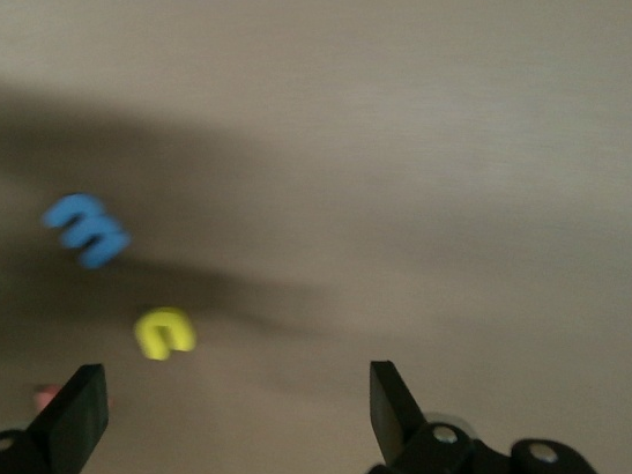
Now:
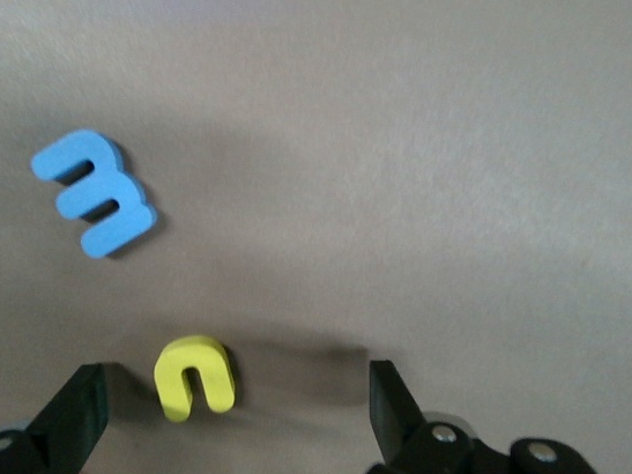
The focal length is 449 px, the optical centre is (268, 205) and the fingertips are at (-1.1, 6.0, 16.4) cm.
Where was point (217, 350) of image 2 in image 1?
[179, 313]
